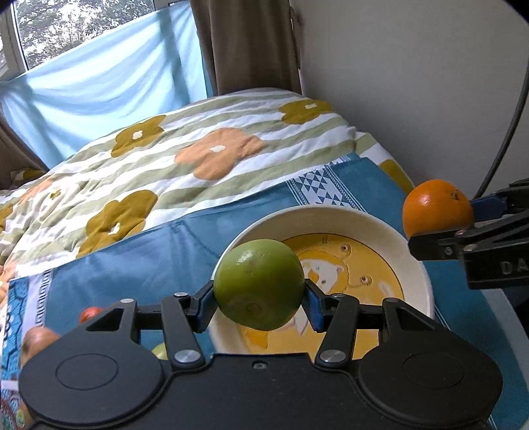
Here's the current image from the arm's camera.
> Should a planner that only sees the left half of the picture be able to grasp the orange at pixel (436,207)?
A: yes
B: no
B: no
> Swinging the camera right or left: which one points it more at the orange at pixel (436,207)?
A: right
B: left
A: right
